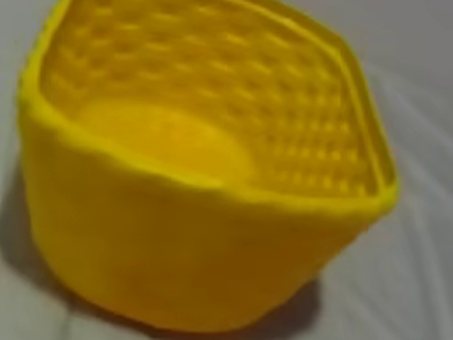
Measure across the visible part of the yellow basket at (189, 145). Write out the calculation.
True span ≈ 16.0 cm
Edges: (26, 72), (355, 237)
Span in the image = √((355 - 26)² + (237 - 72)²) = 368 px
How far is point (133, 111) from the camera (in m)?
0.46
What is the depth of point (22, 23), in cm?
51.3
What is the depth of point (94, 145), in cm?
26.0
